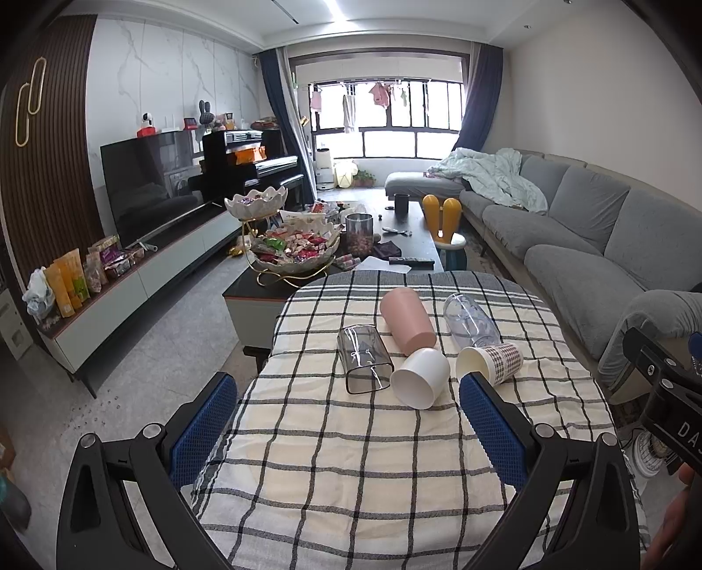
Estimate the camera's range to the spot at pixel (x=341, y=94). about 350.7 centimeters
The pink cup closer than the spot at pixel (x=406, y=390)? no
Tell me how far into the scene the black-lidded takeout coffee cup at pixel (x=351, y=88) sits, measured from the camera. no black-lidded takeout coffee cup in view
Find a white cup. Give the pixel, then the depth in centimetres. (x=420, y=379), 31.2 centimeters
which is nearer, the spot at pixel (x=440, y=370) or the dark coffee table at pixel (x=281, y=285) the spot at pixel (x=440, y=370)
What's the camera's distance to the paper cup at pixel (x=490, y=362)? about 31.5 centimeters
